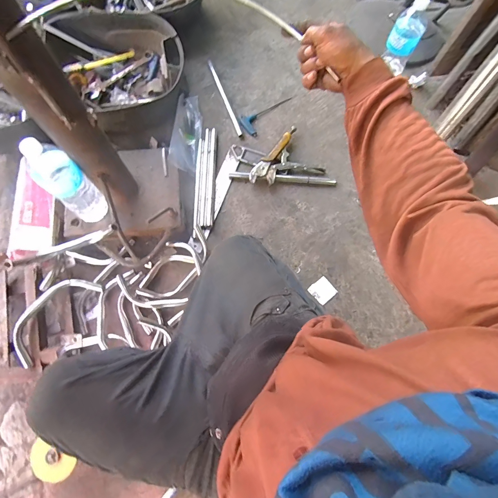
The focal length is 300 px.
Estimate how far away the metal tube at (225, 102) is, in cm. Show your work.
Opposite edges: (209, 60), (241, 138)
True size ≈ 26.9 cm
Apparent size = √((241 - 209)² + (138 - 60)²) = 84 px
Distance from the camera = focal length · true size / apparent size = 300 · 26.9 / 84 = 96.1 cm
